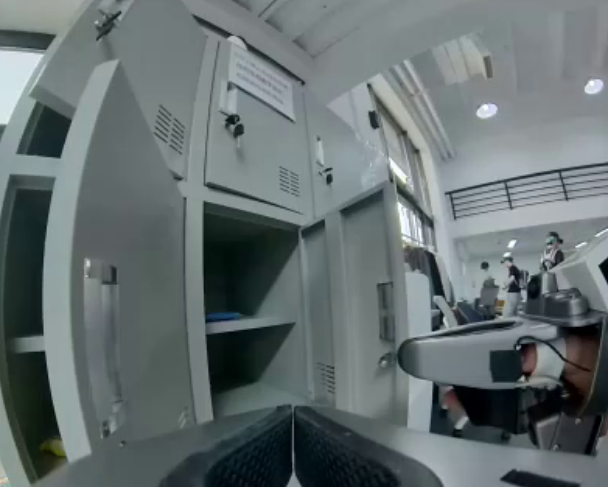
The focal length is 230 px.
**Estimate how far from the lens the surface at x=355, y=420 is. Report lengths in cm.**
Depth: 7.6 cm.

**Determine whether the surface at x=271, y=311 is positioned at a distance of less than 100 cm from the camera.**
Yep

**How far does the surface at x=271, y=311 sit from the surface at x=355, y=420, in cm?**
Just about 58.1 cm.

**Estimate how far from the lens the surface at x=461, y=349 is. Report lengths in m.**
0.116 m.

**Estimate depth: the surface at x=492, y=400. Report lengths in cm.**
Approximately 11.9 cm.

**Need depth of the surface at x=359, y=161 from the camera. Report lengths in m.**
It's roughly 0.948 m from the lens.

